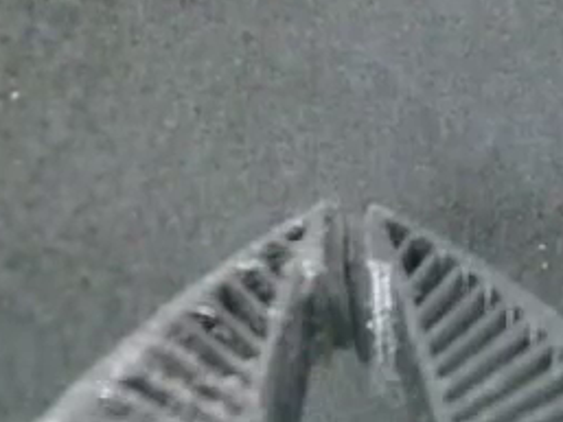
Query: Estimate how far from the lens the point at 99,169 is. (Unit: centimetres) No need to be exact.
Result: Estimated at 18 centimetres.
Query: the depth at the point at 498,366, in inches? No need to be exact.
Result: I'd say 4 inches.
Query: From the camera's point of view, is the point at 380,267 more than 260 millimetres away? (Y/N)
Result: N
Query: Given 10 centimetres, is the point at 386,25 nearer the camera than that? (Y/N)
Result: N
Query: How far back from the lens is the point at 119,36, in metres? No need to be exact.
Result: 0.19 metres from the camera.
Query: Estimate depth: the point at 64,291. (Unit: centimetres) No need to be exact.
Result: Estimated at 18 centimetres.
